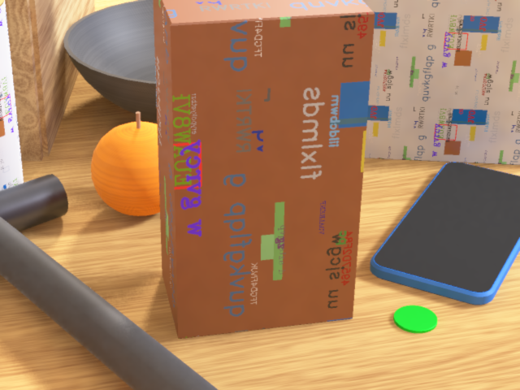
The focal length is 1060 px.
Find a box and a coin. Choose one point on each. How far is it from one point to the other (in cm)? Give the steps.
Box: at (261, 159), depth ≈ 50.5 cm
Coin: at (415, 319), depth ≈ 56.2 cm
Gap in the image plane ≈ 11.6 cm
Depth gap = 56.2 − 50.5 = 5.7 cm
Distance = √(gap in the image plane² + depth gap²) = √(11.6² + 5.7²) = 12.9 cm
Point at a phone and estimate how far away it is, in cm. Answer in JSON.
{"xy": [456, 236], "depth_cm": 62.5}
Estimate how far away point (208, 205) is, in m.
0.511
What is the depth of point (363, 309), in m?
0.572
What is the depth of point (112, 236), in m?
0.634
